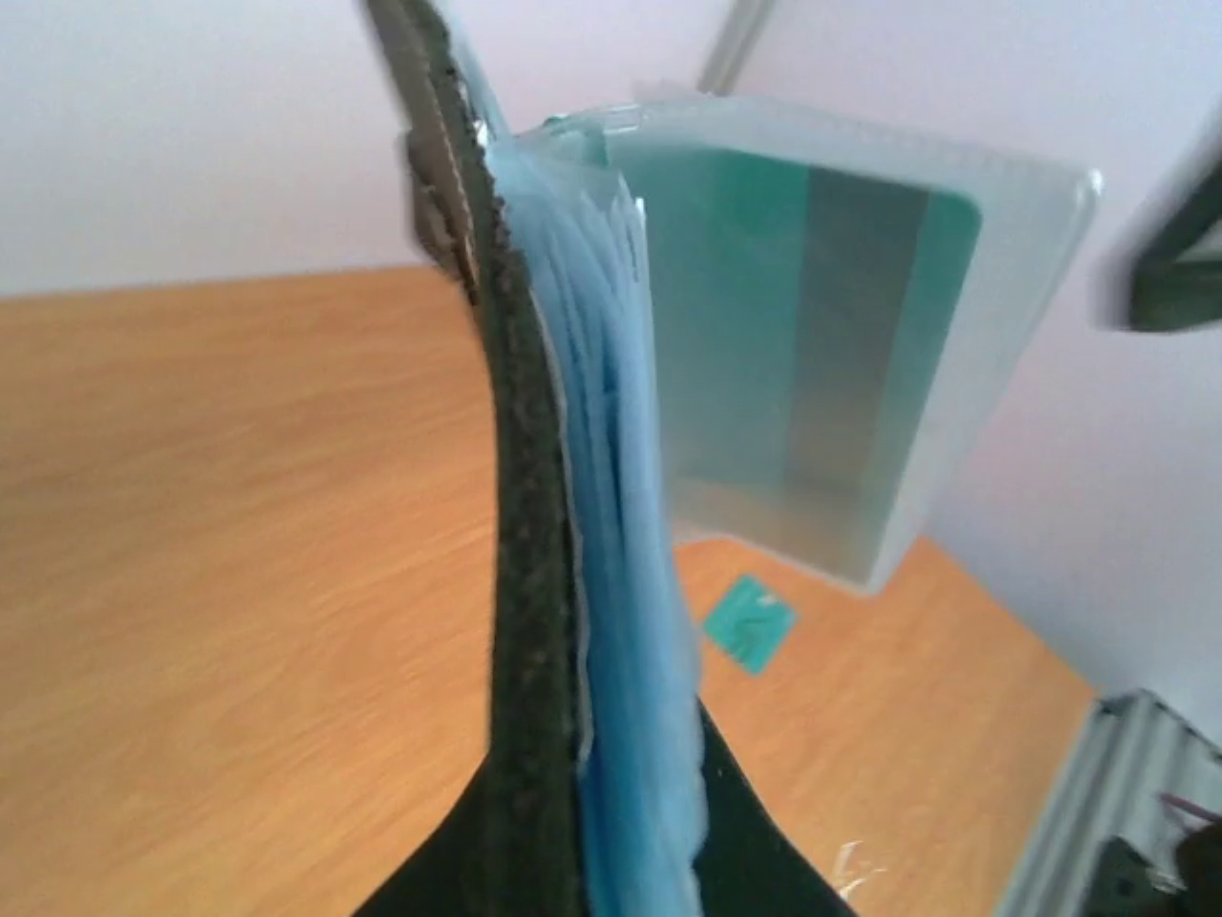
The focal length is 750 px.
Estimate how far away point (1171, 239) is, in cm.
13.3
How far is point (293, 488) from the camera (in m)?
0.49
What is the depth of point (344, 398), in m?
0.57
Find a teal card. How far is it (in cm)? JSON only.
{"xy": [749, 621], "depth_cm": 56.7}
